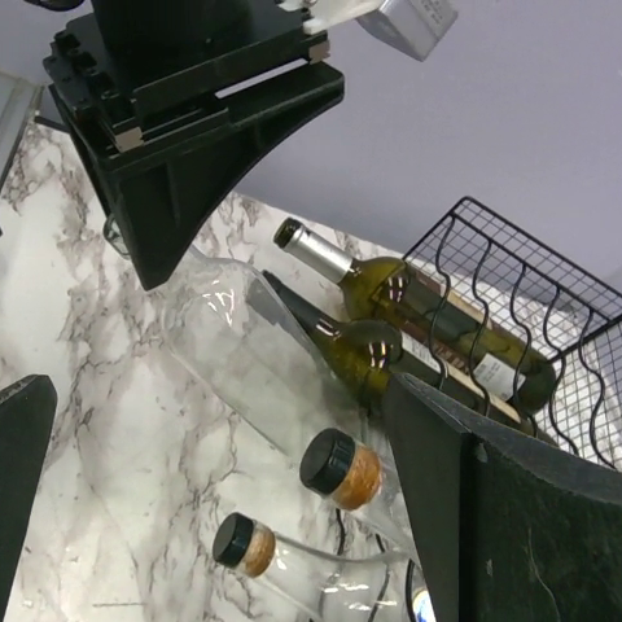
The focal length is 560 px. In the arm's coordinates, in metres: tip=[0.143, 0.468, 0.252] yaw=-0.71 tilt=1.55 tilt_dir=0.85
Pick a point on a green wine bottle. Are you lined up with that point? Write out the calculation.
Green wine bottle: at (368, 353)
Spot straight below the gripper: (44, 585)
Error right in the picture ≈ 0.190 m
Error up in the picture ≈ 0.164 m
Picture right, in the arm's axes = (cos(yaw), sin(yaw)) = (cos(-0.71), sin(-0.71)) = (0.758, -0.652)
Picture up, in the arm's axes = (-sin(yaw), cos(yaw)) = (0.652, 0.758)
Move = error right × picture right + error up × picture up = 0.190 × (0.758, -0.652) + 0.164 × (0.652, 0.758) = (0.251, 0.000) m
Goal = tip + move = (0.143, 0.468) + (0.251, 0.000) = (0.394, 0.468) m
Distance to move = √(0.251² + 0.000²) = 0.251 m
Lined up (within 0.02 m)? 0.251 ≥ 0.02, so no
